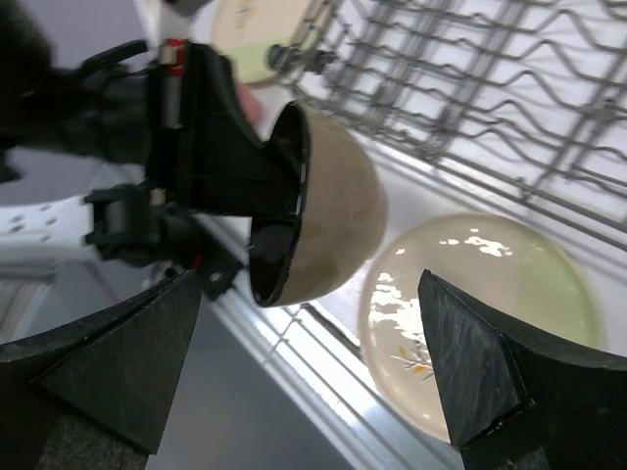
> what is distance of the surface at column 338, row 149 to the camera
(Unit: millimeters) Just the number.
179
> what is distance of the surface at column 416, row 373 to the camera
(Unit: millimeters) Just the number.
372
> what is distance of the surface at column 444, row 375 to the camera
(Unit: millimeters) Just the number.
117
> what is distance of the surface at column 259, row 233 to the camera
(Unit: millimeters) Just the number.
265
